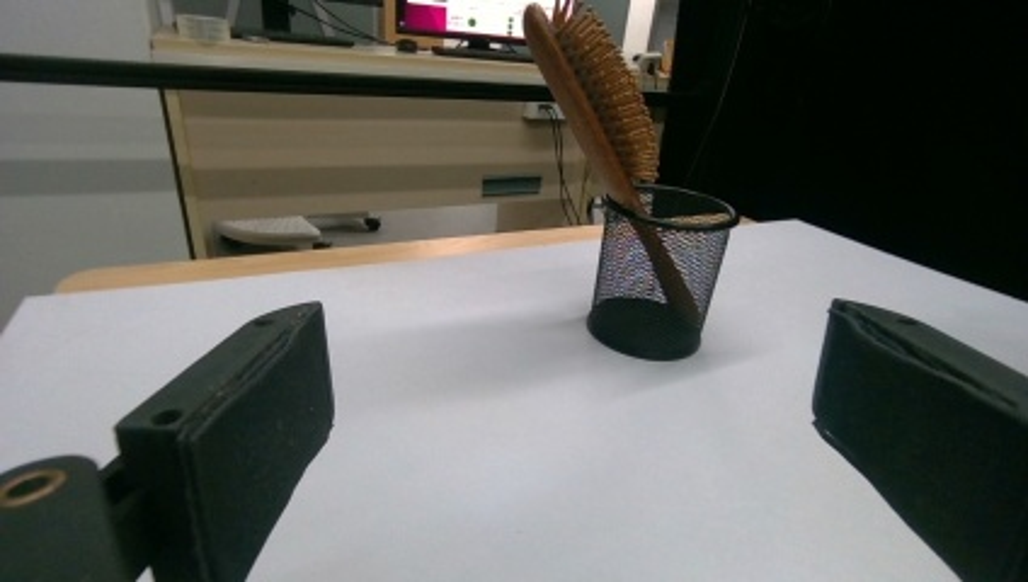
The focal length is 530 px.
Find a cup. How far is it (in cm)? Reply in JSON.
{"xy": [663, 248], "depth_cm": 31.7}
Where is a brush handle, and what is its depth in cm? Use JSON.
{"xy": [546, 54], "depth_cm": 27.5}
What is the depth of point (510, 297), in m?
0.420
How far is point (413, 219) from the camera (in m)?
2.361
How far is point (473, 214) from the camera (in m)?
2.509
